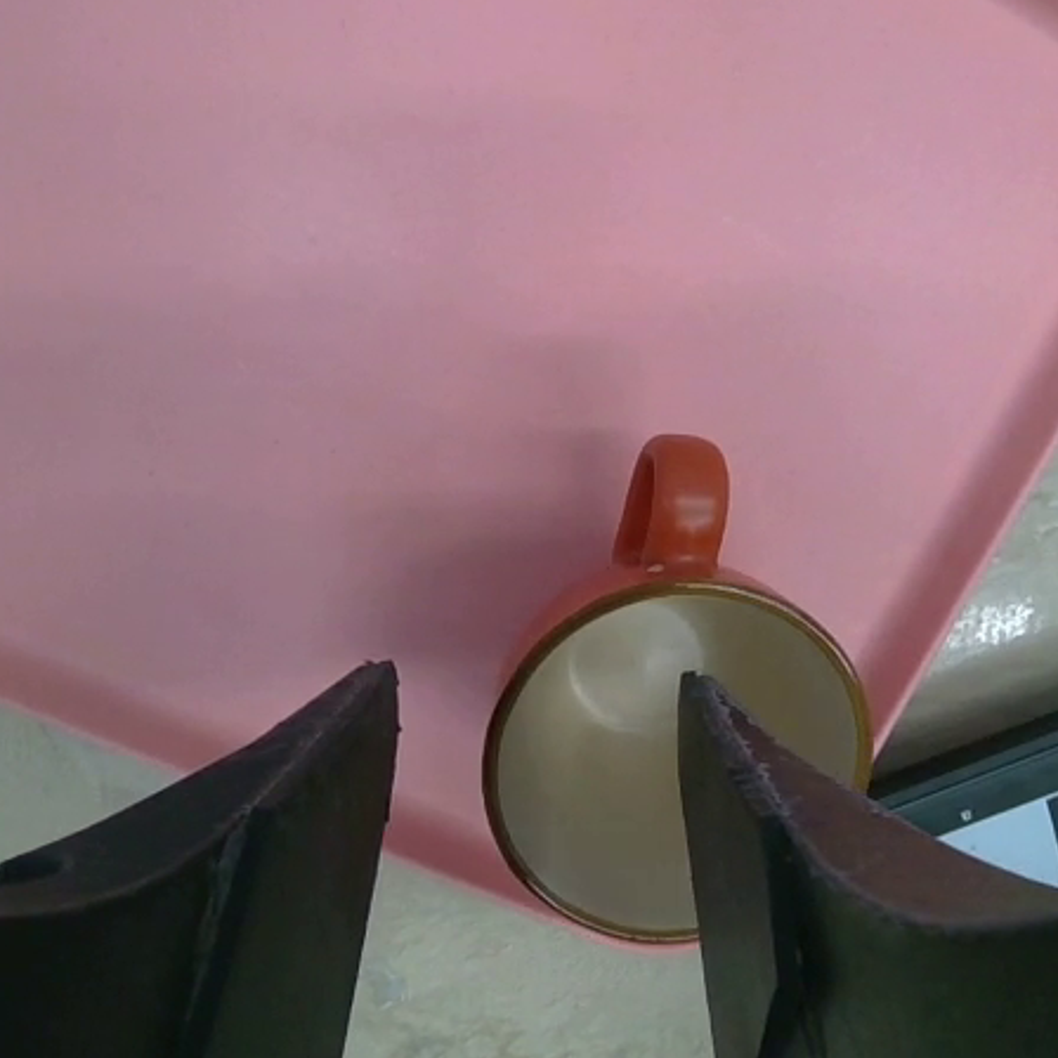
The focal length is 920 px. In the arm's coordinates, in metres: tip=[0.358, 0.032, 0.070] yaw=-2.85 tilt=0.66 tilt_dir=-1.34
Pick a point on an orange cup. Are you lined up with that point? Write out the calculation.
Orange cup: pixel (579, 759)
Going straight down, the gripper lands at: (535, 688)
Gap right in the picture: about 0.007 m
Gap up in the picture: about -0.011 m
Picture right, in the arm's axes = (cos(yaw), sin(yaw)) = (cos(-2.85), sin(-2.85)) = (-0.958, -0.287)
Picture up, in the arm's axes = (-sin(yaw), cos(yaw)) = (0.287, -0.958)
Move = gap right * picture right + gap up * picture up = 0.007 * (-0.958, -0.287) + (-0.011) * (0.287, -0.958) = (-0.010, 0.009) m
New position = tip + move = (0.358, 0.032) + (-0.010, 0.009) = (0.348, 0.041) m
Distance to move = sqrt((-0.010)^2 + 0.009^2) = 0.013 m
Lined up (within 0.02 m)? 0.013 < 0.02, so yes
